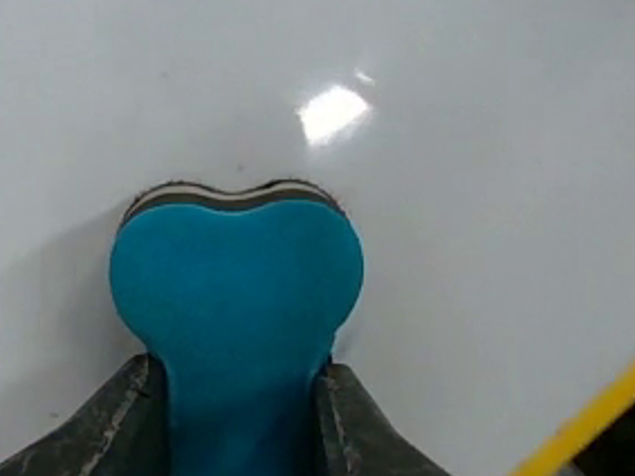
Prompt: The spot at (x=595, y=218) vs the eraser near (x=241, y=277): is the first one farther from the camera?
a. No
b. Yes
Response: b

Prompt: The spot at (x=519, y=450) vs the spot at (x=221, y=281): is the first one farther from the camera?
a. Yes
b. No
Response: a

Prompt: The spot at (x=366, y=72) vs the spot at (x=324, y=389): is the first one farther from the camera?
a. No
b. Yes
Response: b

Prompt: What's the distance to the spot at (x=346, y=385) from the camera position?
a. 130 mm
b. 313 mm
c. 202 mm
Response: a

Prompt: Say how far the eraser near (x=241, y=277) is from the spot at (x=346, y=385).
a. 22 mm
b. 43 mm
Response: a

Prompt: What's the as-the-crow-flies distance from the spot at (x=519, y=450) to the spot at (x=595, y=218)?
a. 31 mm
b. 67 mm
c. 98 mm
d. 45 mm
Response: d

